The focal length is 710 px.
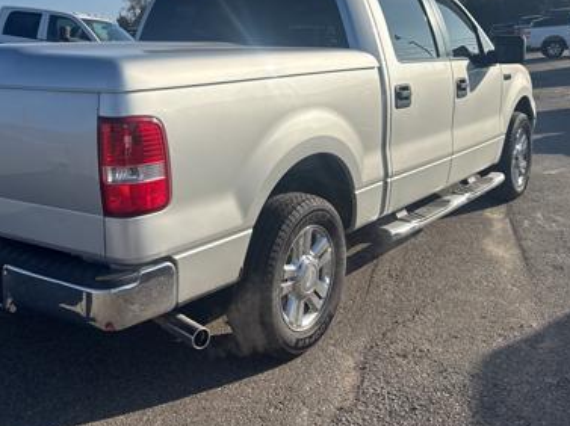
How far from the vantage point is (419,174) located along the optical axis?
4789 mm

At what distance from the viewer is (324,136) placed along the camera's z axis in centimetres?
362

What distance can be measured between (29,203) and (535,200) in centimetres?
547

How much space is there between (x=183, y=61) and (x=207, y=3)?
7.19 ft

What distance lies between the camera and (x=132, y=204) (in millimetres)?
2674

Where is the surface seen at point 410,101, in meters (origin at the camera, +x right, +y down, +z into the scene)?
(0.78, -0.70, 4.50)

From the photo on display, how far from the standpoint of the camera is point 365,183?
4.12 meters

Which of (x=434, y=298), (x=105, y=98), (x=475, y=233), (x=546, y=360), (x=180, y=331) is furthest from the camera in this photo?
(x=475, y=233)

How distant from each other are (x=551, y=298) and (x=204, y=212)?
2665mm

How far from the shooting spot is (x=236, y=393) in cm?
347

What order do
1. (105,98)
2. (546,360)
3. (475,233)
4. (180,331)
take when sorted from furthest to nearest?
(475,233)
(546,360)
(180,331)
(105,98)

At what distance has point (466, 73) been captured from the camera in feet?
17.7

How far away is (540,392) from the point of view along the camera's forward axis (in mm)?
3559

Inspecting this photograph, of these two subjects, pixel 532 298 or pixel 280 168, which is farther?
pixel 532 298

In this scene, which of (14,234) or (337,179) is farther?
(337,179)

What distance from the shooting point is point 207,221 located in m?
2.99

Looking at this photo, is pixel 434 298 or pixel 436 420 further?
pixel 434 298

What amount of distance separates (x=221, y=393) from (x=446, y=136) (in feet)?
8.54

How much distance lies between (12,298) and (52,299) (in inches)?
9.5

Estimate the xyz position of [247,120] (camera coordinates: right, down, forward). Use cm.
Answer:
(-17, -41, 312)

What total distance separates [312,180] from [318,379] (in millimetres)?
1032

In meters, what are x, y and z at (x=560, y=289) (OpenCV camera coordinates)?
(1.75, 0.48, 4.82)

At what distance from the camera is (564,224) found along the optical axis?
6318mm
